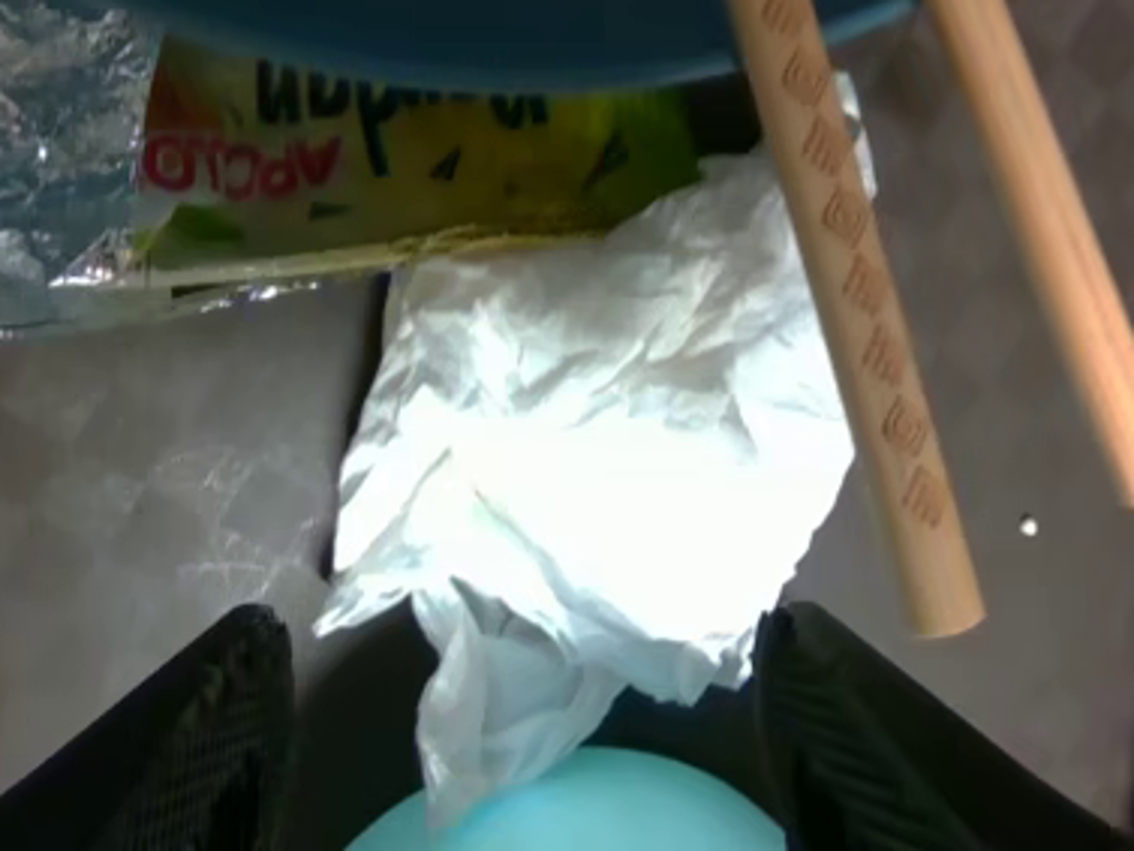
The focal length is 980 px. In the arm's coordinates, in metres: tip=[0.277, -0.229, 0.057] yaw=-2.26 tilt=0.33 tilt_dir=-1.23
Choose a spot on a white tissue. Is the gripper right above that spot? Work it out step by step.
White tissue: at (600, 461)
Where the gripper would land: (452, 486)
Error right in the picture ≈ 0.020 m
Error up in the picture ≈ 0.006 m
Picture right, in the arm's axes = (cos(yaw), sin(yaw)) = (cos(-2.26), sin(-2.26)) = (-0.636, -0.772)
Picture up, in the arm's axes = (-sin(yaw), cos(yaw)) = (0.772, -0.636)
Move = error right × picture right + error up × picture up = 0.020 × (-0.636, -0.772) + 0.006 × (0.772, -0.636) = (-0.008, -0.019) m
Target = tip + move = (0.277, -0.229) + (-0.008, -0.019) = (0.269, -0.248) m
Length of the move = √((-0.008)² + (-0.019)²) = 0.021 m
Lined up (within 0.02 m)? 0.021 ≥ 0.02, so no
